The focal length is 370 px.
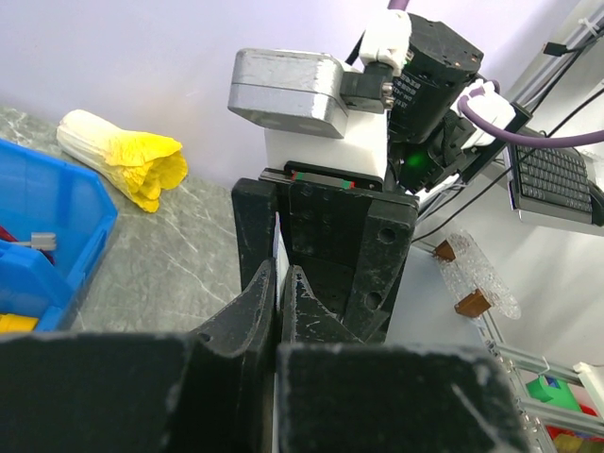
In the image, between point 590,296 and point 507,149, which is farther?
point 590,296

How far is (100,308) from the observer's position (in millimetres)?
473

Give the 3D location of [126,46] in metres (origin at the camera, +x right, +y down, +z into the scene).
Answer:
(-0.289, -0.303, 0.608)

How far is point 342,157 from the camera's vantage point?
0.555 feet

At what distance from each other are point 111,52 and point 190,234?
0.333m

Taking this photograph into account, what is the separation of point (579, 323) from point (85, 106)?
1.638 m

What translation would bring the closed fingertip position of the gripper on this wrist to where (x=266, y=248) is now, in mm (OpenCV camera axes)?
(-11, -8, 33)

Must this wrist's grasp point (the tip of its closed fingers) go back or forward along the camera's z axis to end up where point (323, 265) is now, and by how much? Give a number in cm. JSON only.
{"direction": "forward", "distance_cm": 5.6}

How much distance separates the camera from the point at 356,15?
58.2cm

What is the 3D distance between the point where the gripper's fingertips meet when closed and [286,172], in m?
0.058

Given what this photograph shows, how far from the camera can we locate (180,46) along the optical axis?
61.0 centimetres

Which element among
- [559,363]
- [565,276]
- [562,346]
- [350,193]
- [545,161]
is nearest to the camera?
[350,193]

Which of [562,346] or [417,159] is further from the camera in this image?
[562,346]

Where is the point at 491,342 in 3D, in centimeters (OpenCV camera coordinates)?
(42.3, 25.1, 81.4)

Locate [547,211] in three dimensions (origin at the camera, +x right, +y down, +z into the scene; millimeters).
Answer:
(442, -30, 655)

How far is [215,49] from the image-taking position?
61.4 cm

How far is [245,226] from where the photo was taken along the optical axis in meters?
0.180

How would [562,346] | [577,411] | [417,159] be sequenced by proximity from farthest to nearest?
1. [562,346]
2. [577,411]
3. [417,159]

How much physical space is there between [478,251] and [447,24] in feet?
1.792

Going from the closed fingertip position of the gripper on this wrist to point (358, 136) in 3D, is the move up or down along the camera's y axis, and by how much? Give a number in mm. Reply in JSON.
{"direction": "up", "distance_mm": 57}

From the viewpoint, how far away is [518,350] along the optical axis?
0.824 metres

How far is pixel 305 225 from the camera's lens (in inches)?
7.47

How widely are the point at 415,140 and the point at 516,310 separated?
0.762 metres

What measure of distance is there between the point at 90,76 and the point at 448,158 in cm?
63.9

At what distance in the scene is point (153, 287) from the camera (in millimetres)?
529

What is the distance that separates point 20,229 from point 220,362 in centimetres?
57.9

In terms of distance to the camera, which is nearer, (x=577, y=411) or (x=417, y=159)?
(x=417, y=159)
